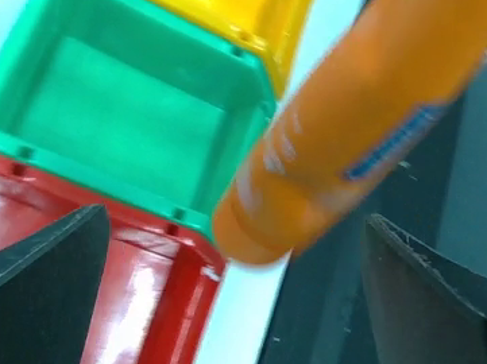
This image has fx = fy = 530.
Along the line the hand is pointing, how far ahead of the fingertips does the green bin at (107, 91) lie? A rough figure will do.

0.20 meters.

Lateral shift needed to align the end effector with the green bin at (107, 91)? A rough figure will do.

0.10 meters left.

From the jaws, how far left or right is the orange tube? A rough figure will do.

0.03 meters right.

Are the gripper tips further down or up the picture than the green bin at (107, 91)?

Down.

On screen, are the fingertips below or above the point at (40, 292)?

Above.

